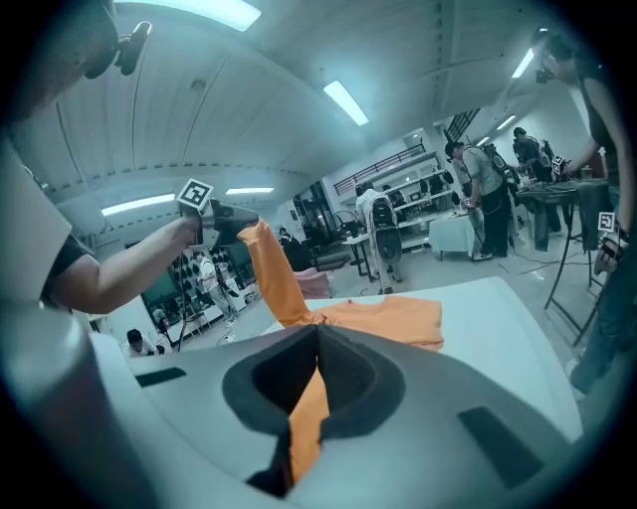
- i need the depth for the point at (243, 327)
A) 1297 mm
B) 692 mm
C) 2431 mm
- C) 2431 mm
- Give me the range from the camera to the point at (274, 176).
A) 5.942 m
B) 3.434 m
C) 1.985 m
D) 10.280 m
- B) 3.434 m
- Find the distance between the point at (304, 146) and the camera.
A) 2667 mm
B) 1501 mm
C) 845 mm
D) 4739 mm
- A) 2667 mm
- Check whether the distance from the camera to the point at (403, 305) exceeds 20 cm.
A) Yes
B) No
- A) Yes
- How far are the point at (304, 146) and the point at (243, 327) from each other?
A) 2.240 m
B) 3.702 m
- B) 3.702 m
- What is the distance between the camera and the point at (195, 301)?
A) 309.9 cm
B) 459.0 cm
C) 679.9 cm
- A) 309.9 cm
